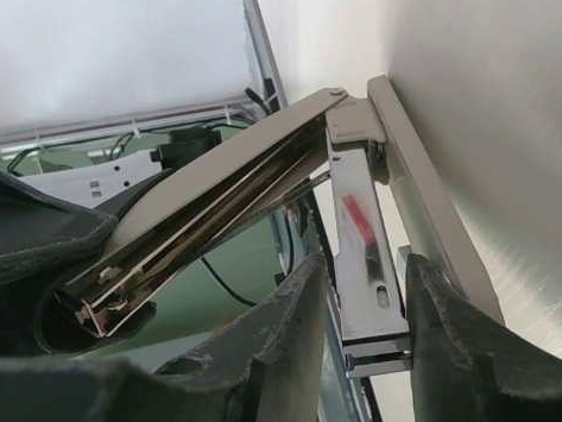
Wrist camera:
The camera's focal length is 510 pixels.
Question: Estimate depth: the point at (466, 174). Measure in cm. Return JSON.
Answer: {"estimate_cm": 16.4}

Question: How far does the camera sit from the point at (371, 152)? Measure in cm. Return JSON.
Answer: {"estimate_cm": 19.6}

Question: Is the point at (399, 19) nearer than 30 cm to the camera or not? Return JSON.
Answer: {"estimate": true}

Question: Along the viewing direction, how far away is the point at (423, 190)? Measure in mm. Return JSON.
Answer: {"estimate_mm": 161}

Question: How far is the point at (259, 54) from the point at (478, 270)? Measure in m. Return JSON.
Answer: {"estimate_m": 0.613}

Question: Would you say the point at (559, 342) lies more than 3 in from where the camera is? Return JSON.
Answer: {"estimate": true}

